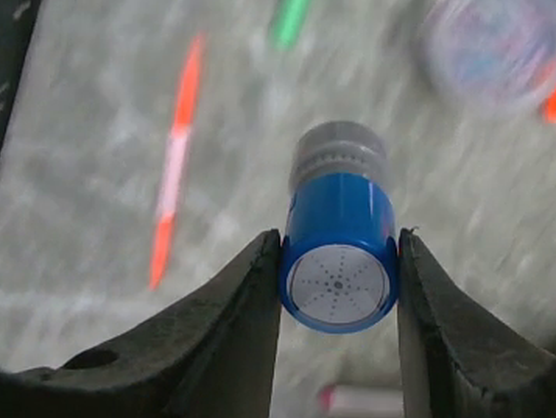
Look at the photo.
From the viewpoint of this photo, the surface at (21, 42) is 29 cm away.
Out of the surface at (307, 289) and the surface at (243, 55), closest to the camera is the surface at (307, 289).
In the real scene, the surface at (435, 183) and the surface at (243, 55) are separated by 12 cm, point to point.
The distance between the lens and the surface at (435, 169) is 32 cm.
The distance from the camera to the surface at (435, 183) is 33 cm.
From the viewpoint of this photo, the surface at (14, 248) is 34 cm away.
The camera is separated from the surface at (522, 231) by 34 cm.
